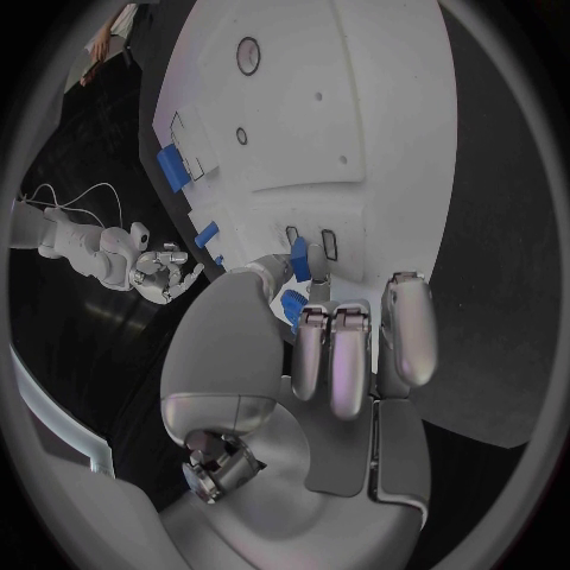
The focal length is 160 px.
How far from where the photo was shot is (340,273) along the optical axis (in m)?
0.135

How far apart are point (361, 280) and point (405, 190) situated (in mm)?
74

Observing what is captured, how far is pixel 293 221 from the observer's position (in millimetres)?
131

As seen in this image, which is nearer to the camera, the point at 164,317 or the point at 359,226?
the point at 359,226

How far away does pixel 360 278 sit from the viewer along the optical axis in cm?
12.3

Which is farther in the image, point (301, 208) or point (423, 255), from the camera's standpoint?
point (301, 208)

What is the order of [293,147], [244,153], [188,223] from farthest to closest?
[188,223] → [244,153] → [293,147]

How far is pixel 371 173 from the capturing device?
0.078 metres

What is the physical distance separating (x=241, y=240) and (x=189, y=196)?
148mm

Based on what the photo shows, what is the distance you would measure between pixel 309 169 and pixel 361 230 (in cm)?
4.7

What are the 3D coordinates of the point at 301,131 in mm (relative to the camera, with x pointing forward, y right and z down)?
(79, 8, -73)

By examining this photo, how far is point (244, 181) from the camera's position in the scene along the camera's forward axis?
0.488 feet

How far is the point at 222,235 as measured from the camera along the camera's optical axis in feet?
0.769

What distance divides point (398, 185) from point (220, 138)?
0.523ft

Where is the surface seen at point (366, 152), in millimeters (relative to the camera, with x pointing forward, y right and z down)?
(72, 44, -59)

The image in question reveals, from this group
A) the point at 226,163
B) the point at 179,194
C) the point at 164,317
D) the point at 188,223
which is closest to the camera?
the point at 226,163

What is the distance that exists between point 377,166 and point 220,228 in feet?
0.706

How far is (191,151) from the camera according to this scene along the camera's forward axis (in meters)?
0.136

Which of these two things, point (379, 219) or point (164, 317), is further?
point (164, 317)

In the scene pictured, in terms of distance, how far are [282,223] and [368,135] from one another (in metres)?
0.093

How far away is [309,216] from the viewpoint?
11.8 centimetres

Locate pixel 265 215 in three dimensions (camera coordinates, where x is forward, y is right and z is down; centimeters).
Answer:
(15.0, -2.1, -5.4)

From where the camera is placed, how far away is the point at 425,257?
0.081 m
